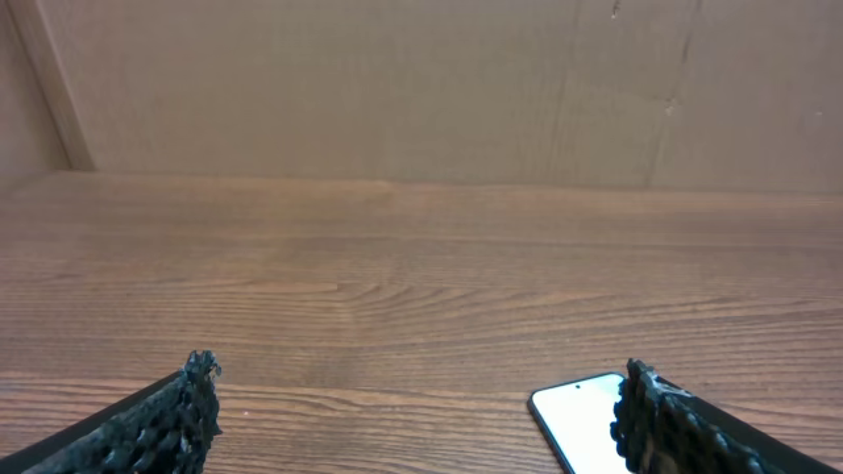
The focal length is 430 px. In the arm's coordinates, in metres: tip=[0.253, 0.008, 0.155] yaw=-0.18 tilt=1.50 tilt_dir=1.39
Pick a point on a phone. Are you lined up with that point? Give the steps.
Phone: at (572, 407)
Going straight down, the gripper lands: below the image
Error right in the image: about 0.106 m
Error up in the image: about 0.124 m
Image right, in the arm's axes = (cos(yaw), sin(yaw)) = (cos(-0.18), sin(-0.18)) = (0.984, -0.179)
Image up, in the arm's axes = (-sin(yaw), cos(yaw)) = (0.179, 0.984)
Move = error right * image right + error up * image up = 0.106 * (0.984, -0.179) + 0.124 * (0.179, 0.984) = (0.127, 0.103) m
Target = tip + move = (0.253, 0.008) + (0.127, 0.103) = (0.380, 0.111) m
Length of the move = sqrt(0.127^2 + 0.103^2) = 0.164 m
Lined up (within 0.02 m)? 0.164 >= 0.02, so no
